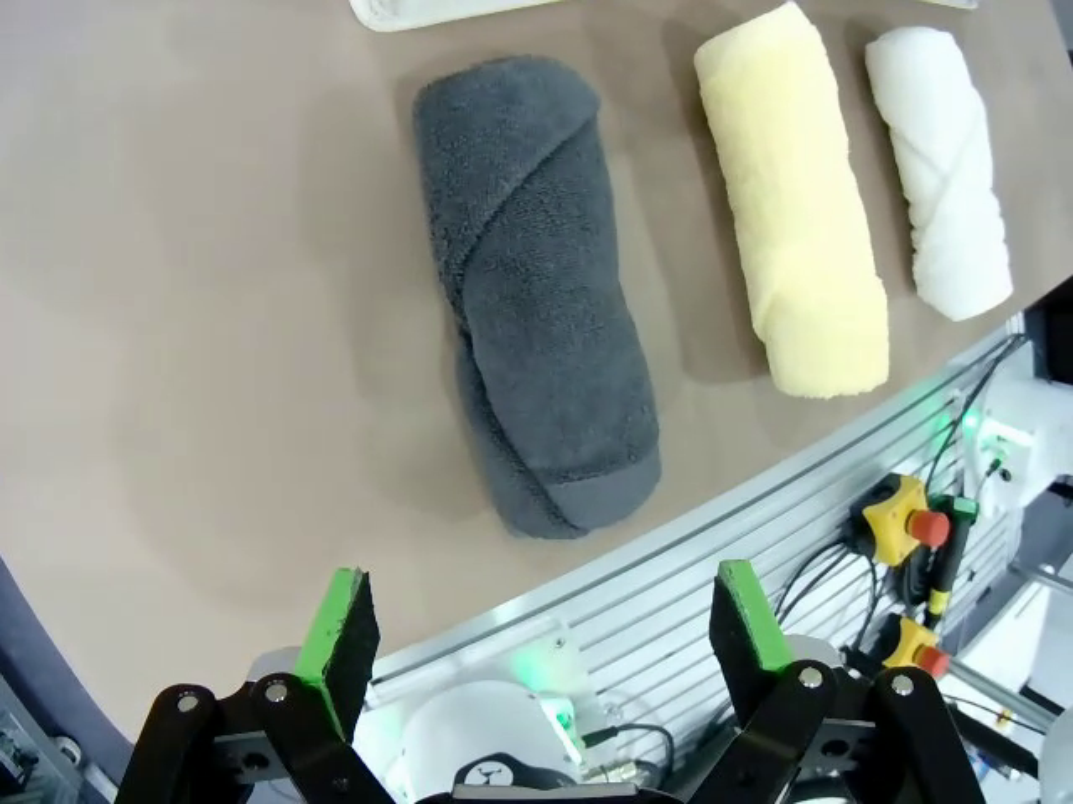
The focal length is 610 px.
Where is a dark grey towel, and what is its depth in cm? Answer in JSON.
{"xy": [537, 320], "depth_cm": 24.1}
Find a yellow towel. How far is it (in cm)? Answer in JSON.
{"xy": [792, 201], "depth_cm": 28.6}
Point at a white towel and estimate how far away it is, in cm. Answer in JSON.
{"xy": [939, 168], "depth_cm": 32.9}
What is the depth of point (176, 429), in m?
0.27
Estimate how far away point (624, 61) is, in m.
0.30
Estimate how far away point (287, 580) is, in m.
0.30
